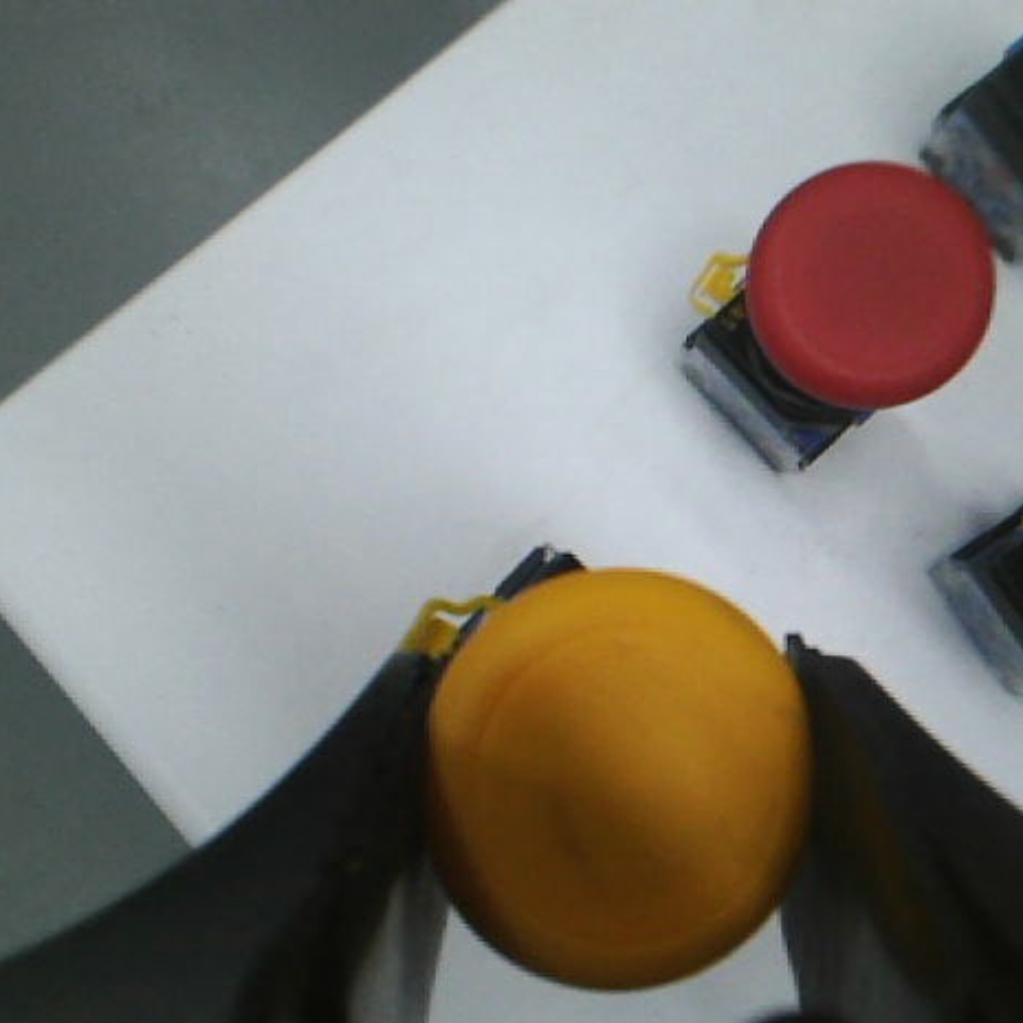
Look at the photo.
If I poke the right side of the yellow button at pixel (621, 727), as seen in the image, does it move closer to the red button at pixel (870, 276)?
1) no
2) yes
1)
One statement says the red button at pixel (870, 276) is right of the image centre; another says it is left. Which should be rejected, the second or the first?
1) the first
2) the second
2)
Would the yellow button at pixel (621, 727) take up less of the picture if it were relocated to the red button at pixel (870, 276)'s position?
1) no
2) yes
2)
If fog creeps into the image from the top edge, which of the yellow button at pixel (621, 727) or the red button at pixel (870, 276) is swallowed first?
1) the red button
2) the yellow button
1)
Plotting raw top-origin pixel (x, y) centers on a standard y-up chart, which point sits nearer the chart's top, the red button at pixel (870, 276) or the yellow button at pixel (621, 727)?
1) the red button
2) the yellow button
2)
